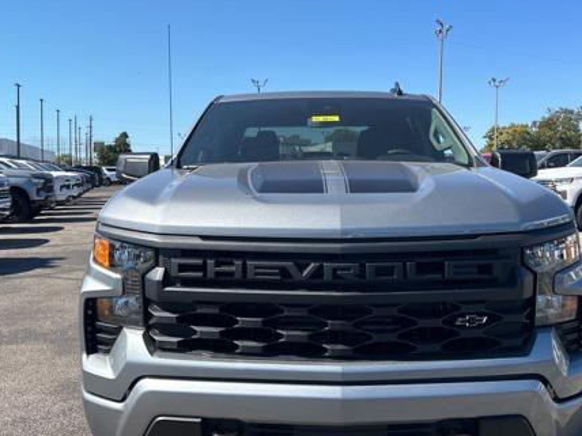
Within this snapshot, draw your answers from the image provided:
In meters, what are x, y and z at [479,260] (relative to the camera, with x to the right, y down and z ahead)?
(0.63, 0.14, 2.21)

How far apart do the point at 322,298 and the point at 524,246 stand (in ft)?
2.37

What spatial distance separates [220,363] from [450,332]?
78 cm

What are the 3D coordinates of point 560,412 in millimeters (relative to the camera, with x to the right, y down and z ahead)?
(922, 664, 2232)

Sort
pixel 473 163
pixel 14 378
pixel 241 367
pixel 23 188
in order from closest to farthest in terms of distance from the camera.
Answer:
1. pixel 241 367
2. pixel 473 163
3. pixel 14 378
4. pixel 23 188

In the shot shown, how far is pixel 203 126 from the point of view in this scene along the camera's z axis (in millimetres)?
4075

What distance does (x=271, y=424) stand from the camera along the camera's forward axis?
2145mm

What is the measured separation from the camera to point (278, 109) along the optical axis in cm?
413

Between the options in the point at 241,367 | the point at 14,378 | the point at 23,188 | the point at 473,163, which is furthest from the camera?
the point at 23,188

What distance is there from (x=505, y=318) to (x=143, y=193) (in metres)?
1.46

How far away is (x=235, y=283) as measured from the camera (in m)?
2.23

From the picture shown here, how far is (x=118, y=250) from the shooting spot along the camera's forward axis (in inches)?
94.6

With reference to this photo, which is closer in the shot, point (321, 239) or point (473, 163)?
point (321, 239)

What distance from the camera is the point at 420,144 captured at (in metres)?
3.79

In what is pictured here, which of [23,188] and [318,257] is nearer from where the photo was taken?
[318,257]

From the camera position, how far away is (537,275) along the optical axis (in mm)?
2267

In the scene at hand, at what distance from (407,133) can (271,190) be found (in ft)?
5.23

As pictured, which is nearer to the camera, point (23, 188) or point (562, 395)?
point (562, 395)

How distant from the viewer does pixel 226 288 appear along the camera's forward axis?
2230mm

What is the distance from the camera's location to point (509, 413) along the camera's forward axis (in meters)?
2.13

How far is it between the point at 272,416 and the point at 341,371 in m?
0.26

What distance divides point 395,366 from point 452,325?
25 cm

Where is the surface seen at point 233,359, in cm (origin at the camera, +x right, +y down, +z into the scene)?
(-19, 47, 221)
